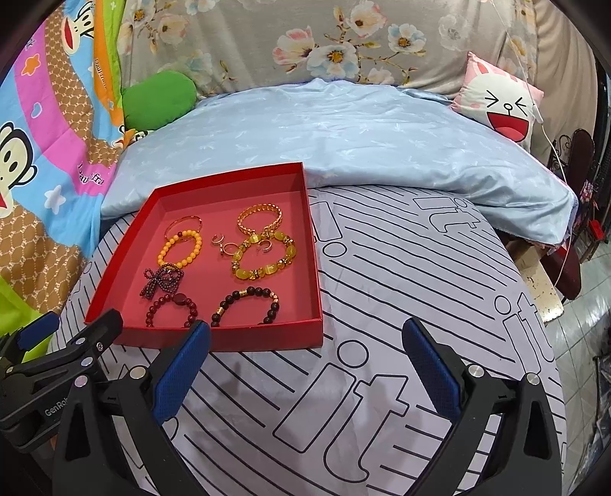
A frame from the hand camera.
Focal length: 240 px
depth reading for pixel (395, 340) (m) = 0.185
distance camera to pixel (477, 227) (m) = 0.275
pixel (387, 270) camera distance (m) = 0.235
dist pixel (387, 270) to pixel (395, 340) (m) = 0.077
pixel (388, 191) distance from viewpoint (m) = 0.333
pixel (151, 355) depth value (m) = 0.183
